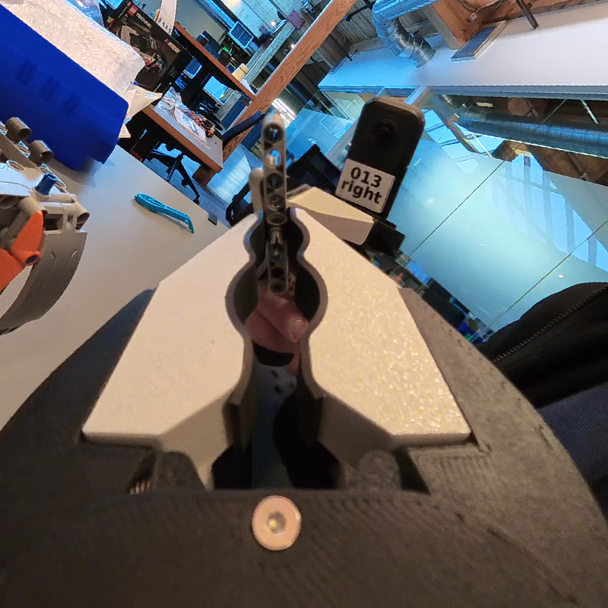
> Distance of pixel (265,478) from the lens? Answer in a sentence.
Pixel (265,478) sits 0.27 m from the camera.
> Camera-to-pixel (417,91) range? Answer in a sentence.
From the viewpoint of this photo, pixel (417,91) is 3.97 m away.
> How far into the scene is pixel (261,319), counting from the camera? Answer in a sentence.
The camera is separated from pixel (261,319) by 0.26 m.
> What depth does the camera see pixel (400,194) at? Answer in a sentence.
The distance from the camera to pixel (400,194) is 3.96 m.
